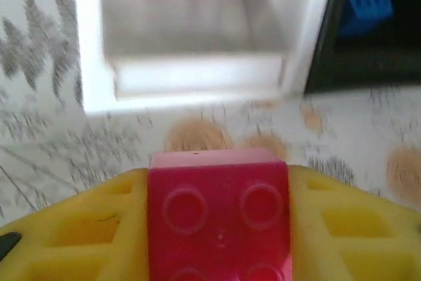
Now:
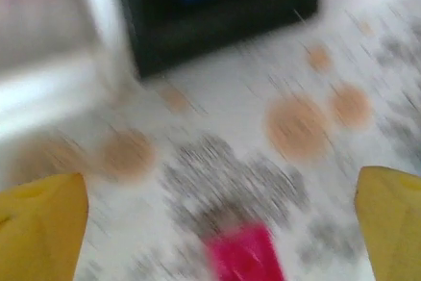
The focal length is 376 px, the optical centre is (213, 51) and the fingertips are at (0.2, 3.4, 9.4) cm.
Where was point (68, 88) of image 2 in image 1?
[242, 81]
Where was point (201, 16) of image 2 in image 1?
[369, 52]
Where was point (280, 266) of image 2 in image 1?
out of view
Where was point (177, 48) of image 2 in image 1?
[342, 74]
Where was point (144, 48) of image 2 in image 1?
[320, 66]
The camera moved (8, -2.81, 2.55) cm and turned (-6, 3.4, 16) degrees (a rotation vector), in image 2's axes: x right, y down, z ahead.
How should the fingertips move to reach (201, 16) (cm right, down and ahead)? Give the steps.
In image 1: (369, 52)
Lens distortion: small
Without the rotation = (369, 52) rotated by (6, -3.4, -16) degrees = (334, -26)
Shift in x = 334 - 201 = 133 px
Pixels from centre = 334 - 213 = 121 px
Depth = (focal length × move right - pixels from centre × move ahead) / shift = (376 × 8 - 121 × 2.55) / 133 = (3008 - 308.55) / 133 = 2699.45 / 133 = 20.3 cm
Right of the camera = (x - centre x) × depth / focal length = (201 - 213) × 20.3 / 376 = -0.6 cm
Down from the camera = (y - centre y) × depth / focal length = (16 - 51) × 20.3 / 376 = -1.9 cm
Offset = (right, down, depth) - fingertips = (-0.6, -1.9, 20.3) - (0.2, 3.4, 9.4) = (-0.8, -5.3, 10.9) cm
Between the fingers? no
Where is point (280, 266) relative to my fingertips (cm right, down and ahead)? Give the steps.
In image 1: out of view, so can't triangulate
Depth by eye ≈ 18.3 cm
Right of the camera = (x - centre x) × depth / focal length = (280 - 213) × 18.3 / 376 = 3.3 cm
Down from the camera = (y - centre y) × depth / focal length = (266 - 51) × 18.3 / 376 = 10.5 cm
Offset = (right, down, depth) - fingertips = (3.3, 10.5, 18.3) - (0.2, 3.4, 9.4) = (3.1, 7.1, 8.9) cm
Between the fingers? no
